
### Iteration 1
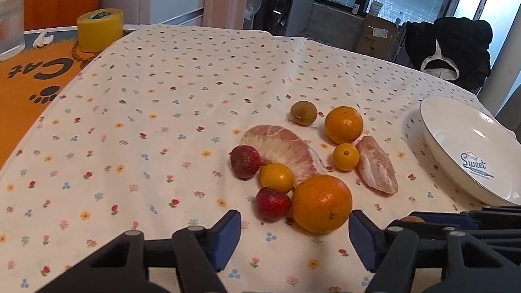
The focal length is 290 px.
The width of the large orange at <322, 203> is 4 centimeters.

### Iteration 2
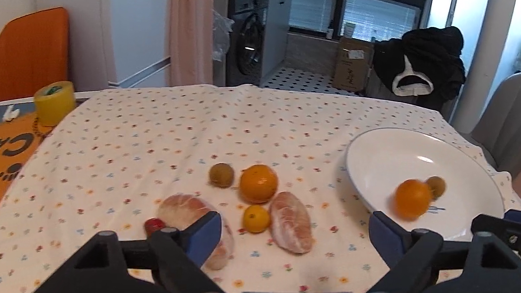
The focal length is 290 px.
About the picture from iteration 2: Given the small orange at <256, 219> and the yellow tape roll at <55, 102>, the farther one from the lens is the yellow tape roll.
